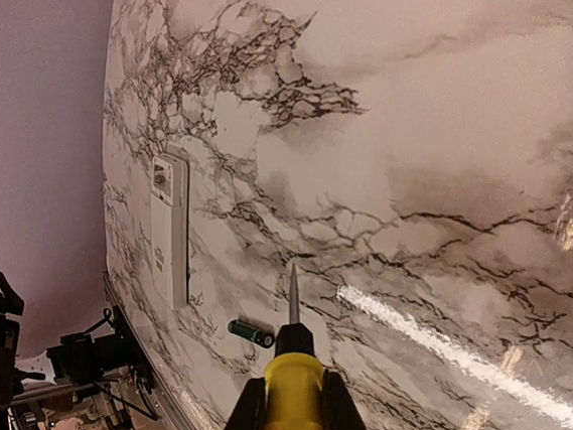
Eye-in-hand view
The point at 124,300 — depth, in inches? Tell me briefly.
The camera depth at the point at 124,300 is 21.7 inches.
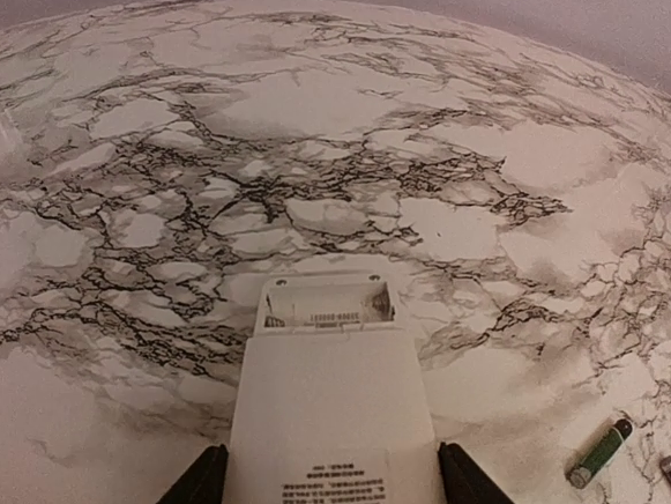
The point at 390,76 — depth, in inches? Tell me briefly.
The camera depth at the point at 390,76 is 11.2 inches.
